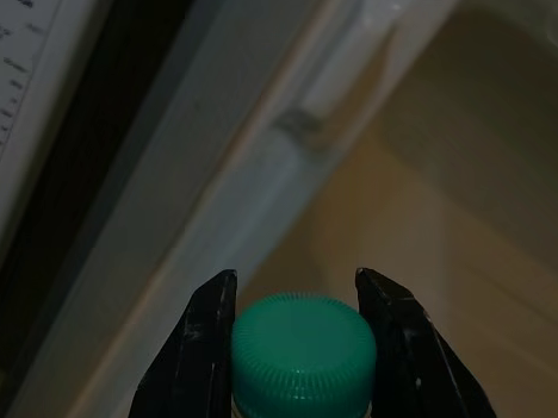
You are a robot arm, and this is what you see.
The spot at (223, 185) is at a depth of 15.2 cm.
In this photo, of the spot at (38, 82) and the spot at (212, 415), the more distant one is the spot at (38, 82).
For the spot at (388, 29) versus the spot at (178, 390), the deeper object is the spot at (388, 29).
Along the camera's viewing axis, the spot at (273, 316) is 9.0 cm out.
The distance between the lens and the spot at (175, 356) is 7.7 cm.
